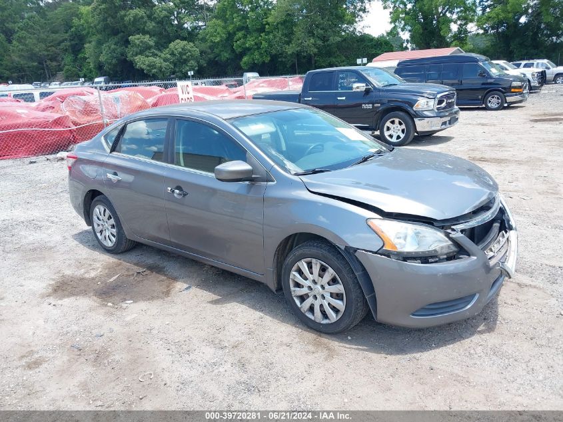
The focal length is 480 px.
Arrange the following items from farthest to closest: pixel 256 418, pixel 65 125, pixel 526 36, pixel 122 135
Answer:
pixel 526 36 → pixel 65 125 → pixel 122 135 → pixel 256 418

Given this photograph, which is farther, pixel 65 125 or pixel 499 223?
pixel 65 125

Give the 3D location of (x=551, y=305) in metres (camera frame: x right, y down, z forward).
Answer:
(2.15, 0.76, 3.86)

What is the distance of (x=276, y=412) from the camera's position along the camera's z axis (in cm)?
295

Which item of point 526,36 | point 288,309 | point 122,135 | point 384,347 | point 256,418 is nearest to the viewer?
point 256,418

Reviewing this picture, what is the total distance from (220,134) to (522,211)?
409 centimetres

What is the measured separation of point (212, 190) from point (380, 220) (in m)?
1.62

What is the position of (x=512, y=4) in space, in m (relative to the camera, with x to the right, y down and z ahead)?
(20.07, -17.98, 42.06)

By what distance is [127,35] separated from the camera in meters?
58.3

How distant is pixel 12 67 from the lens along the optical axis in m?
78.6

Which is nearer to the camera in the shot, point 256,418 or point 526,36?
point 256,418

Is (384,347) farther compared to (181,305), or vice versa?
(181,305)

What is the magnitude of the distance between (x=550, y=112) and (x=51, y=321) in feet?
56.4

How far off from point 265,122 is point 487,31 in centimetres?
4975

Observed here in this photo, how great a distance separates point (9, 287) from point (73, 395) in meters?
2.36

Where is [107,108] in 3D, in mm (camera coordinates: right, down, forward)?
(-5186, -3060, 14406)

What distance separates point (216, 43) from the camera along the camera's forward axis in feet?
182

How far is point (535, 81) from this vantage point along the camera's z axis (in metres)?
23.6

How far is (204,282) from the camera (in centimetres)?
482

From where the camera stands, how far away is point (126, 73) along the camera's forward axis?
60781mm

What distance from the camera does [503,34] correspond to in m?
46.4

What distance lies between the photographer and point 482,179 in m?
4.02

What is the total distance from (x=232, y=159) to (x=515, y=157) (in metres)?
7.21
